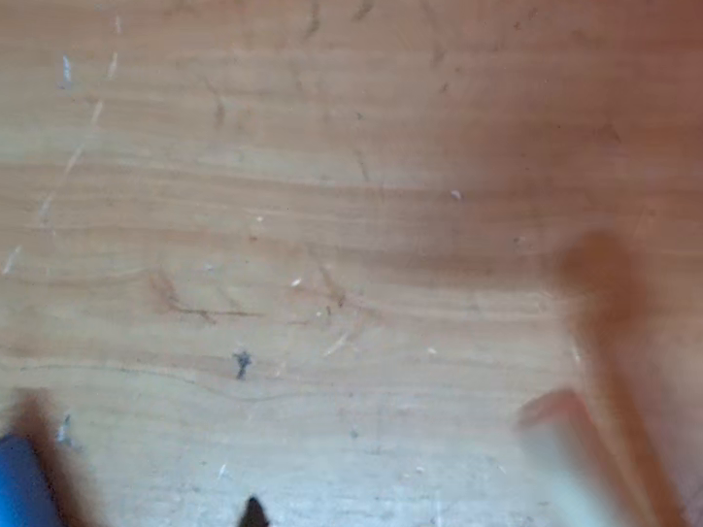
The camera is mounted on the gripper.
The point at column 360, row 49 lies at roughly thirteen centimetres from the camera.
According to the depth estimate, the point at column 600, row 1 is eleven centimetres from the camera.
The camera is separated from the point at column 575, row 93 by eleven centimetres.
